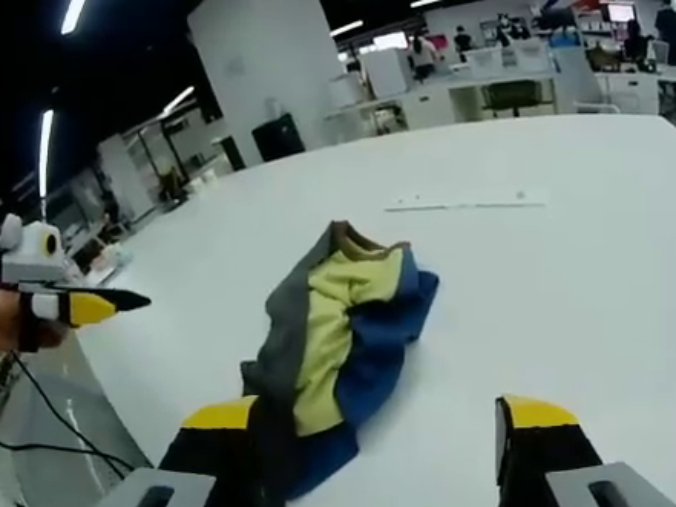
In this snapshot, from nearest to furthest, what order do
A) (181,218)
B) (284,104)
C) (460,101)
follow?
(181,218)
(460,101)
(284,104)

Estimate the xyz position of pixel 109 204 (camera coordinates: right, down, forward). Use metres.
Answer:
(-4.251, -0.903, 4.863)

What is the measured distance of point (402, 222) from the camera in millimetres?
546

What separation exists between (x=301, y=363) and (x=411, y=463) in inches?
5.20

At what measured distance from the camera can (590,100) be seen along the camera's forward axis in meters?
1.40

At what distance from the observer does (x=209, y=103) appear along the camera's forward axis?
3.34 metres

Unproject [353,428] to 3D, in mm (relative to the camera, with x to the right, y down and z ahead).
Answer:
(10, 152, 254)

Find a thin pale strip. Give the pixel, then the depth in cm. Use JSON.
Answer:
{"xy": [468, 202], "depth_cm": 51.9}

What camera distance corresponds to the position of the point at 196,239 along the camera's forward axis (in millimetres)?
946

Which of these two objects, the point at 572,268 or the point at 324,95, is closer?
the point at 572,268

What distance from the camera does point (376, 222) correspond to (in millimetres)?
582

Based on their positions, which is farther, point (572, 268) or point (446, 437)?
point (572, 268)

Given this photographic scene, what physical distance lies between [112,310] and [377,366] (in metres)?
0.25

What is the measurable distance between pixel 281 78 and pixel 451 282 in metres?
2.95

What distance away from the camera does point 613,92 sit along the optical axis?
4.319ft

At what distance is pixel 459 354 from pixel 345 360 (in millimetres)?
111

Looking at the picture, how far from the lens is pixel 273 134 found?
276.3 cm

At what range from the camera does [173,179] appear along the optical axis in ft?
22.11
